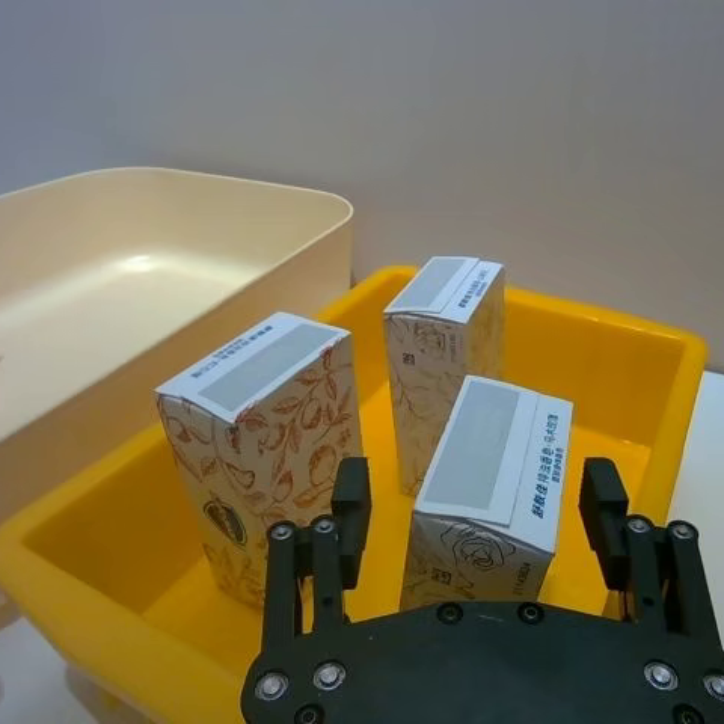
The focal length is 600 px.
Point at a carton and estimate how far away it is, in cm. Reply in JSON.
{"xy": [260, 421], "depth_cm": 18.3}
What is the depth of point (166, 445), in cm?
21.8
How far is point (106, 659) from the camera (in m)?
0.144
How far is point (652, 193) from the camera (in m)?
0.355
